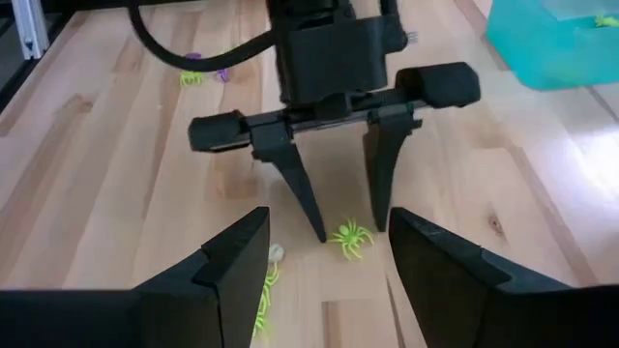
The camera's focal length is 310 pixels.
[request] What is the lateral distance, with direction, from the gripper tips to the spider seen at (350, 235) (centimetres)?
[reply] 2.0 right
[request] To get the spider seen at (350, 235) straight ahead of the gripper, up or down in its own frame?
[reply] down
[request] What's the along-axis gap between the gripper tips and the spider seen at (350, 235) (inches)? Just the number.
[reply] 3.8
